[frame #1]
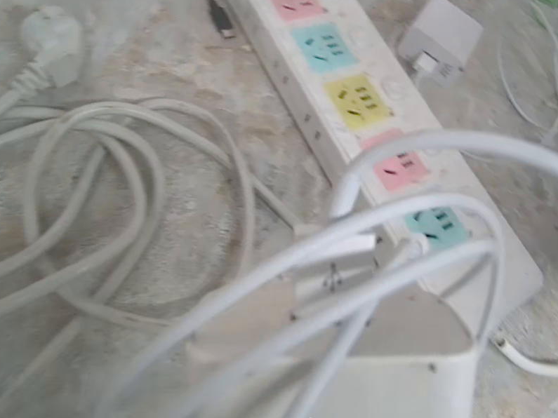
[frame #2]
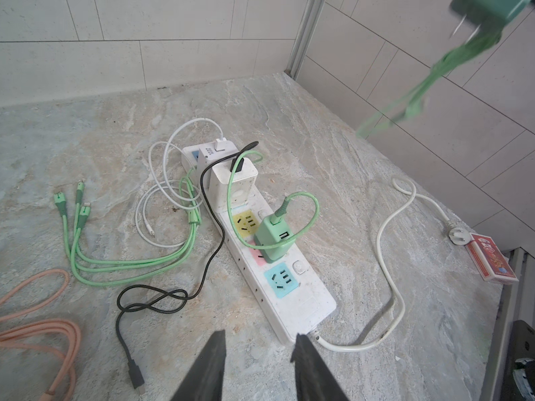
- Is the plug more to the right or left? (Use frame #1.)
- left
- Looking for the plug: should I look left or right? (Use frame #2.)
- right
